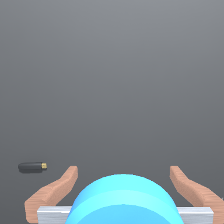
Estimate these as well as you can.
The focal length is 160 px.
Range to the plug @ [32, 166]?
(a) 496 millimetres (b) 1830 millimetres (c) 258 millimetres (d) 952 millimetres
c

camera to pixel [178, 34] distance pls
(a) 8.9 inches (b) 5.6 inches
a

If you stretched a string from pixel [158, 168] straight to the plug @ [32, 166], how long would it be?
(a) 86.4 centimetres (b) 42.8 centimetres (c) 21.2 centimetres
c

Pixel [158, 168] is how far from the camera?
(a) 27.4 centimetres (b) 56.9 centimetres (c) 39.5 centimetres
a

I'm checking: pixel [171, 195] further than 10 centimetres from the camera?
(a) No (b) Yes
b

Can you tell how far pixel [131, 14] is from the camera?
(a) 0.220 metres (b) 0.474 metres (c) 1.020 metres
a

